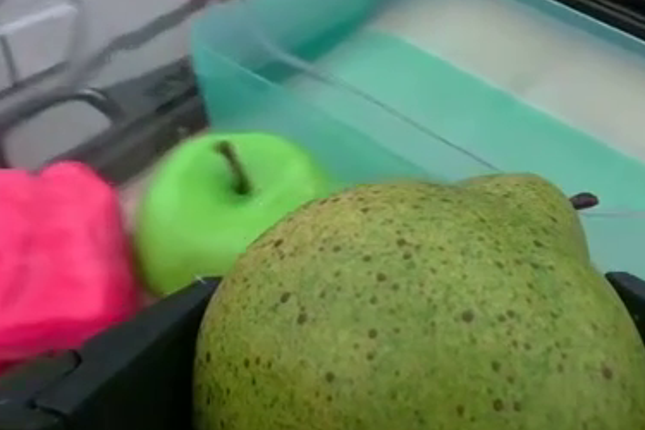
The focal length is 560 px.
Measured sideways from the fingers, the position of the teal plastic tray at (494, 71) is 7.5 cm to the right.
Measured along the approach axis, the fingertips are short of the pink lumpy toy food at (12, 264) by 4.7 cm.
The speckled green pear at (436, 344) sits 6.9 cm from the camera.
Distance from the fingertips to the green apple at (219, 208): 8.9 cm.
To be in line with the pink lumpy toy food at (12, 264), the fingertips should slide 11.1 cm to the left.
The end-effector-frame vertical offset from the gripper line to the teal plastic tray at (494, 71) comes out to 1.0 cm up.
